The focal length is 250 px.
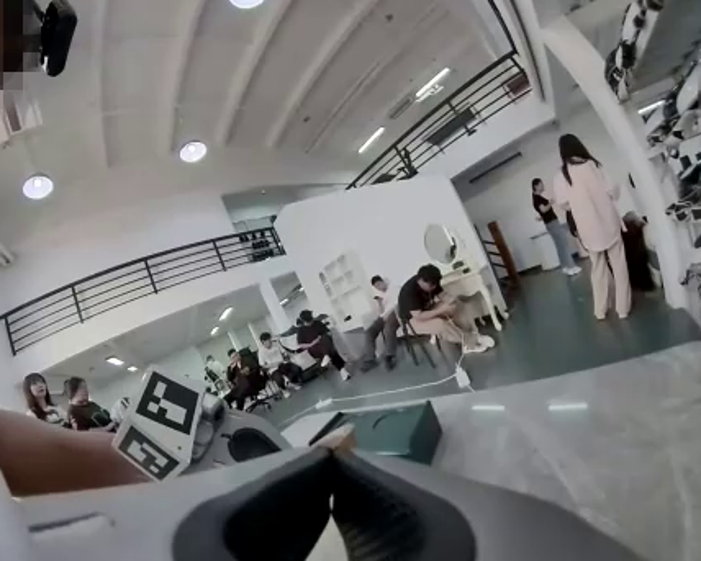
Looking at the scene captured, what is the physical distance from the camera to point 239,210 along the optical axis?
718.6cm

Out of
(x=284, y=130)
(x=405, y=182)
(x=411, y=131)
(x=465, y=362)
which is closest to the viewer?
(x=465, y=362)

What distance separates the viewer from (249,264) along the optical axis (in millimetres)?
5812

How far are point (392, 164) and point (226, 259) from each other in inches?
189.54

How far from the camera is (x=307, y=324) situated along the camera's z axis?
4.489m

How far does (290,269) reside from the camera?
21.087 ft

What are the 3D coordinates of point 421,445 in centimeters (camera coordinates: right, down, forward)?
(12.9, 27.9, 35.9)

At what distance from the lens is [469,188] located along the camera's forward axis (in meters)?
5.444

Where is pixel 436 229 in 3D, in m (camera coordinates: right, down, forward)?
(1.266, -0.768, 3.626)

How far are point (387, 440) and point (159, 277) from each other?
596.7cm

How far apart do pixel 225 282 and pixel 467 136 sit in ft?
19.601

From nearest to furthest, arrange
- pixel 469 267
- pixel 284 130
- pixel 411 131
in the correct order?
pixel 469 267 → pixel 411 131 → pixel 284 130

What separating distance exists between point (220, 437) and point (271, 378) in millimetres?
4551

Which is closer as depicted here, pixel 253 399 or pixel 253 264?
pixel 253 399

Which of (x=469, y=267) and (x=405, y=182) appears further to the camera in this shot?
(x=405, y=182)

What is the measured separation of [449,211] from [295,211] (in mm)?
3540

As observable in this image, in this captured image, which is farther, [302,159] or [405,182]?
[302,159]

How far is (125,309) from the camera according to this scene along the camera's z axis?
3807 millimetres

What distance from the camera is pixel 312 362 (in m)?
4.631

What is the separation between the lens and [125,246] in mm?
4317

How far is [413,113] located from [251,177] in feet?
18.173

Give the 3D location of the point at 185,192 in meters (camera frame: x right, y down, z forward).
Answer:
(-4.146, -2.433, 5.569)

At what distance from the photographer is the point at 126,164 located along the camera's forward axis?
4.775 meters
